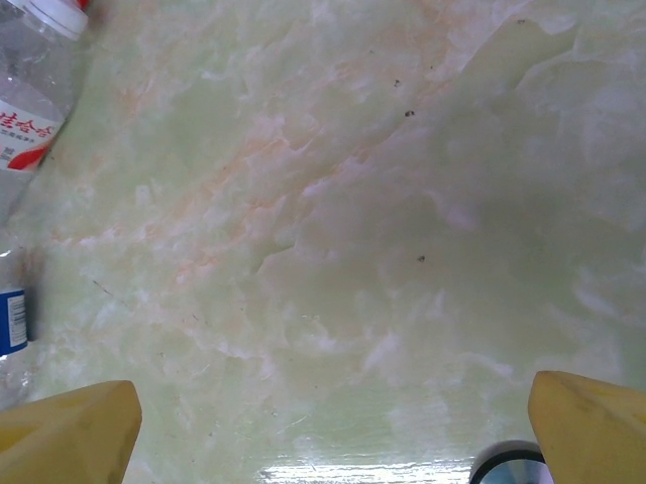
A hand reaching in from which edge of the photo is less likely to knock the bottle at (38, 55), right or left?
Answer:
right
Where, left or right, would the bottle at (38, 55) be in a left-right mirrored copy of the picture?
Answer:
right
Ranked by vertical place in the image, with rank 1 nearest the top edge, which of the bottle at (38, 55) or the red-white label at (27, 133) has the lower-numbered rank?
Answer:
the bottle
